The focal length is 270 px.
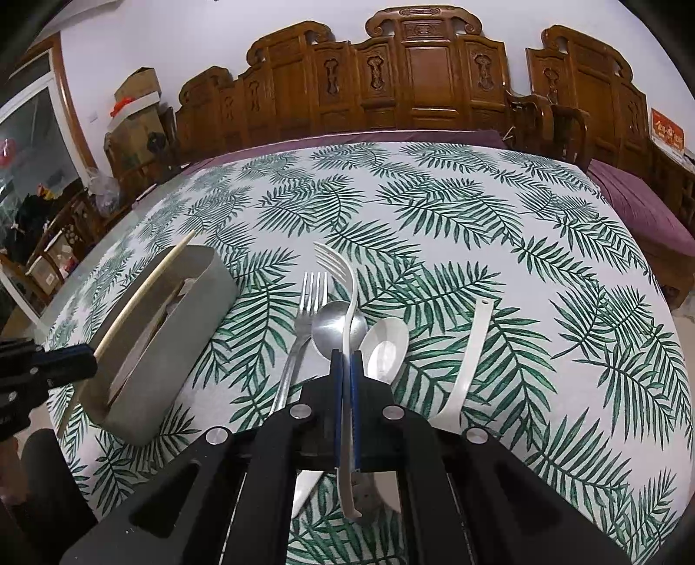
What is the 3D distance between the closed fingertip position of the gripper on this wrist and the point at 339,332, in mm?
61

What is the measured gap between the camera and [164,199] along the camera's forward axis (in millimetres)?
654

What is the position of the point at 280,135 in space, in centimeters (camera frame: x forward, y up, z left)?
(124.0, 85.6, 35.3)

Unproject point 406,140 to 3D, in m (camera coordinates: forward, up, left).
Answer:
(0.872, 0.574, -0.229)

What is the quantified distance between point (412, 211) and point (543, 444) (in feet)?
0.943

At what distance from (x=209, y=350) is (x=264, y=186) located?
14.34 inches

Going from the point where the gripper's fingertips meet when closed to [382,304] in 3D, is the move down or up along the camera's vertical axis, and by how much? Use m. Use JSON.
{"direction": "up", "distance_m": 0.027}

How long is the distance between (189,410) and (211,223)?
33.8cm

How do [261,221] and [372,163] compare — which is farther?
[372,163]

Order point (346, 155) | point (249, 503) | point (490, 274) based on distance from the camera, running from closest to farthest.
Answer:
point (249, 503), point (490, 274), point (346, 155)

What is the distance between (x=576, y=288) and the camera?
0.191 m

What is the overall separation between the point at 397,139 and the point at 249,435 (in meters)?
1.070

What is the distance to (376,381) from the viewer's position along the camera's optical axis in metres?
0.099

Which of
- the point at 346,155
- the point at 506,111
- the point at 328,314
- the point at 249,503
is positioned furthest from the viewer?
the point at 506,111

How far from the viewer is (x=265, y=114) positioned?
1.199 metres

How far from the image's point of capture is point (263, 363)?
20.5 cm

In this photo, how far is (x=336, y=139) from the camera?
1.027 meters

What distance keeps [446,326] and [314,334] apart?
104 millimetres

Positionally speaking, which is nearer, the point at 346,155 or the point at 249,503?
the point at 249,503

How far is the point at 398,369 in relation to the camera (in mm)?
170

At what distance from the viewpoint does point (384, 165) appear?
43.7cm

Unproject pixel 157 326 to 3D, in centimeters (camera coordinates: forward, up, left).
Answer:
(25.4, -3.8, 21.9)

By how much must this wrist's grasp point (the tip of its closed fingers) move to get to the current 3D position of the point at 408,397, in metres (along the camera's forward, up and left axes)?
(0.038, -0.033, -0.041)

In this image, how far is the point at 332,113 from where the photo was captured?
3.564 feet

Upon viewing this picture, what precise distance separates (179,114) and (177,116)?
1.39 inches

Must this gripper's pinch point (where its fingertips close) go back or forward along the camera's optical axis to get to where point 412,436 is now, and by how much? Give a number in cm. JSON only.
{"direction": "back", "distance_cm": 6.1}

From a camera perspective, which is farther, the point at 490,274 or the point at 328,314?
the point at 490,274
